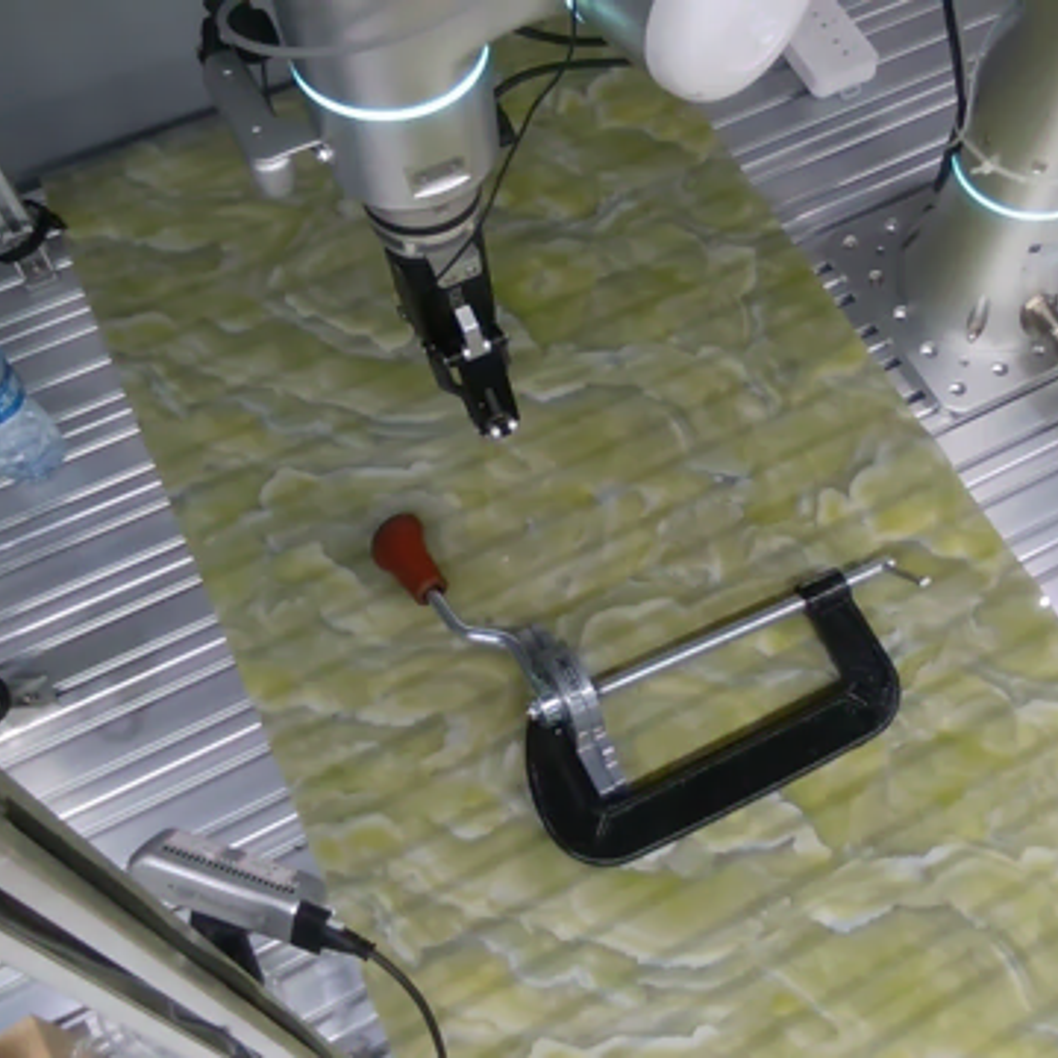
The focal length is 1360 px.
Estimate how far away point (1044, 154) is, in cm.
101.7
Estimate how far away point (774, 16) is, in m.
0.634
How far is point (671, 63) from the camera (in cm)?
62.5
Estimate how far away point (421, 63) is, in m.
0.651
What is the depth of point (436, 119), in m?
0.690
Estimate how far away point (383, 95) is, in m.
0.661
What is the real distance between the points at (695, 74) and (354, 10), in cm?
15.7
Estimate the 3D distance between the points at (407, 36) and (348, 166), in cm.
10.2
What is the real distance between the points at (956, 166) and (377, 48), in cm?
58.9
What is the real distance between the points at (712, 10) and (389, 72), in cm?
16.1
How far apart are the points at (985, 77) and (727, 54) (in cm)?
45.3
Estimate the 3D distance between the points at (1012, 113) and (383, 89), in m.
0.525
